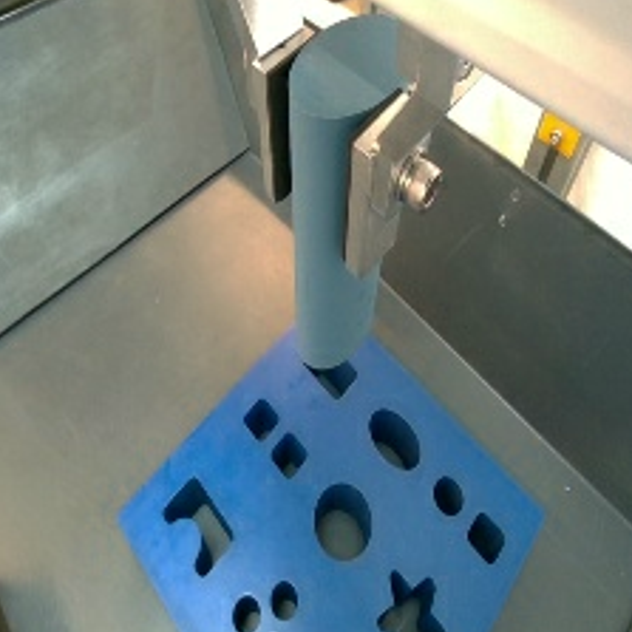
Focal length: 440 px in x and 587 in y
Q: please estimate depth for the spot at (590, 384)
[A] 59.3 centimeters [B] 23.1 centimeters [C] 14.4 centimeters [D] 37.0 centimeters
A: D
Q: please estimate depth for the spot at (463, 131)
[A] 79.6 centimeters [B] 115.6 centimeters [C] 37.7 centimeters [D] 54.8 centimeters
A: C
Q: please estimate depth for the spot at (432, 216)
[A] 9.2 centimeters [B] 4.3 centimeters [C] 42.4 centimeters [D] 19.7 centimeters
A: C
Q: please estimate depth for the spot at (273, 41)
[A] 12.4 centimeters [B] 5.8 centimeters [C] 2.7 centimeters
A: A
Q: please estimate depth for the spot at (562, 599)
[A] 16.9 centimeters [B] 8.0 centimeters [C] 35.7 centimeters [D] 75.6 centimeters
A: C
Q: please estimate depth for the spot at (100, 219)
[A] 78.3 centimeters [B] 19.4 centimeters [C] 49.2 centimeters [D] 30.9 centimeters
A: C
